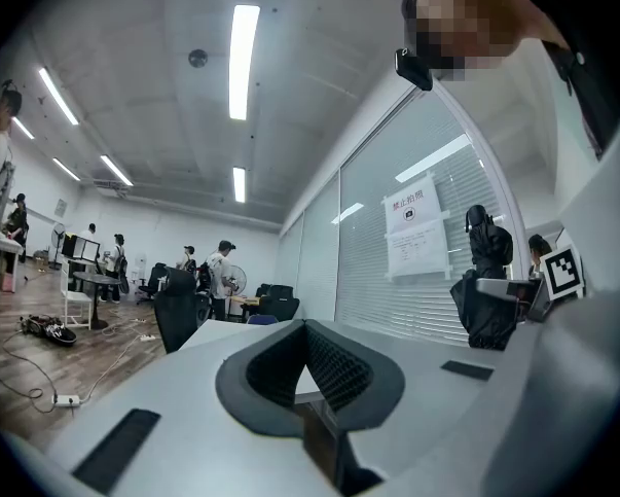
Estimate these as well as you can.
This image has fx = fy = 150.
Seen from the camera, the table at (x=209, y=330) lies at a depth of 94.1 cm.
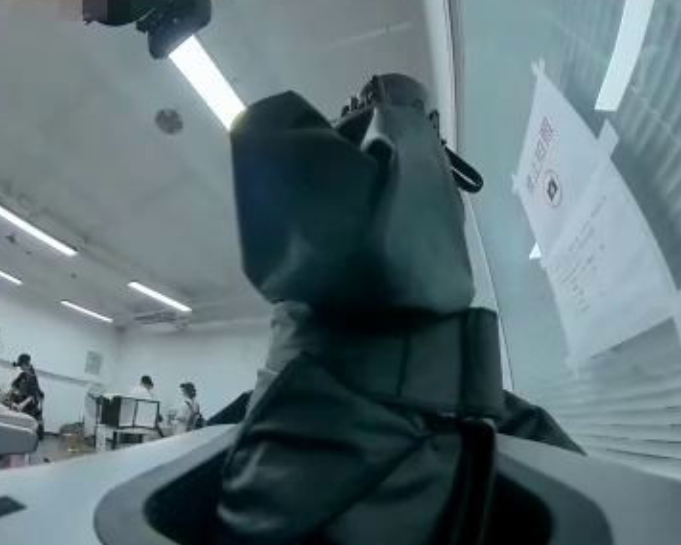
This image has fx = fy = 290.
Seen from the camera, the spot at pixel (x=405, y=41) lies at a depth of 182.3 cm.
